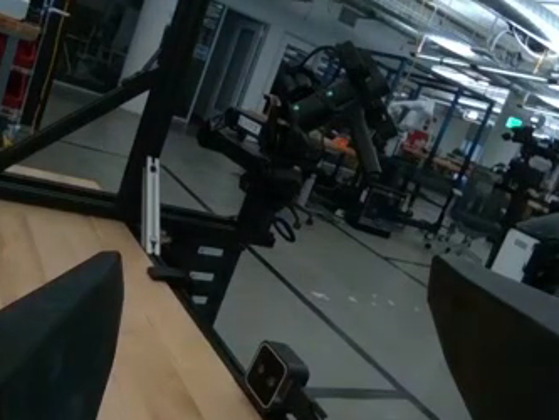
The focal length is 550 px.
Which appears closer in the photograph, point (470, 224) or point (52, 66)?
point (52, 66)

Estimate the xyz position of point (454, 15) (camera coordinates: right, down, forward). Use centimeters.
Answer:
(169.0, -189.2, 534.7)

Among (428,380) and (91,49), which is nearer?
(428,380)

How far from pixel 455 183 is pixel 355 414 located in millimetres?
3193

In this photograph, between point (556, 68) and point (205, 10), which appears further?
point (556, 68)

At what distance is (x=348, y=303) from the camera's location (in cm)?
357.5

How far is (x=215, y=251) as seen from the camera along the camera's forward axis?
0.921 meters

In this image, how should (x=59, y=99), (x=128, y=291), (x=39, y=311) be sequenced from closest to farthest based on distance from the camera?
(x=39, y=311), (x=128, y=291), (x=59, y=99)

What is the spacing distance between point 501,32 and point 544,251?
255.3 centimetres

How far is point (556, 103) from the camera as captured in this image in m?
5.299

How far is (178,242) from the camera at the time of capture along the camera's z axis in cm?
87.6

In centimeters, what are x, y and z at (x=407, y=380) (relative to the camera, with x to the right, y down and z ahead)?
(63.4, 85.6, 281.5)

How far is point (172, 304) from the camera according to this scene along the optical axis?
62.0 centimetres

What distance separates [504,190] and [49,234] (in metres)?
4.770

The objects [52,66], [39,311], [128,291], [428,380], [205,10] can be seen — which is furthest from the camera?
[52,66]

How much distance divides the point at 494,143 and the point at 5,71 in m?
4.278

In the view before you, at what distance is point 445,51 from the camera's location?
536.3 cm

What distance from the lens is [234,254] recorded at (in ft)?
3.100

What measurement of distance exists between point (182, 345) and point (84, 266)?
469 millimetres

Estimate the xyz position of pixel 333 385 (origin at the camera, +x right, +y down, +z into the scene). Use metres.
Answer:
(0.231, 0.773, 2.449)

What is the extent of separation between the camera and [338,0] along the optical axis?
5365 mm

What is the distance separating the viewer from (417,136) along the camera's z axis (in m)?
5.207

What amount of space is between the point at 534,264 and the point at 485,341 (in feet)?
13.422
